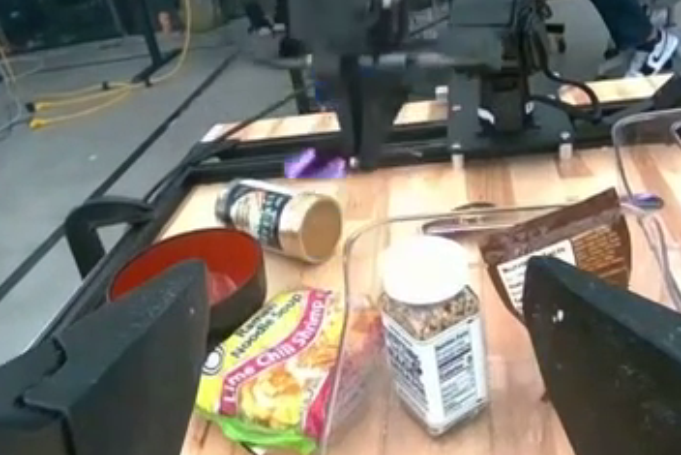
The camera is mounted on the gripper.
Which side of the image would the spice jar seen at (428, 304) move toward on its way to the ramen noodle soup packet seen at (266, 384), the left or the right?
Left.
Is the ramen noodle soup packet narrow enough for the robot's fingers, which open to 2.6 inches?
No.
Is the width of the spice jar over 1 inch?
Yes.
